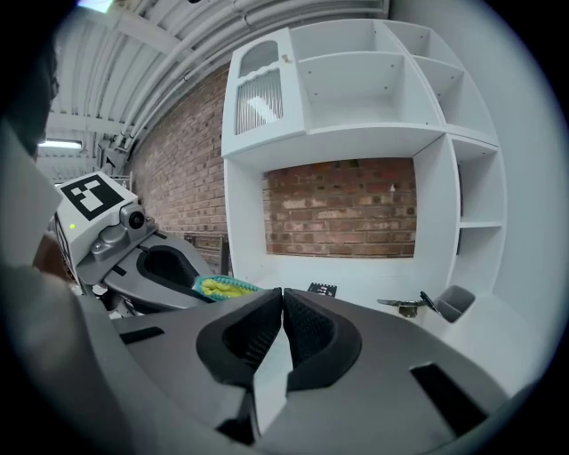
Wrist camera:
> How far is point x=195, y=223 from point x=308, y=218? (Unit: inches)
approximately 36.0 in
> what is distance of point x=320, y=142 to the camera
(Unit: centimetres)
approximately 36.7 cm
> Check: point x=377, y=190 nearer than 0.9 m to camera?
yes
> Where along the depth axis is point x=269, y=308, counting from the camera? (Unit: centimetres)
approximately 8.3 cm
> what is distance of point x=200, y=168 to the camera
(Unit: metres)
approximately 0.908 m
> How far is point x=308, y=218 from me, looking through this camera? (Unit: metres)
approximately 0.664 m
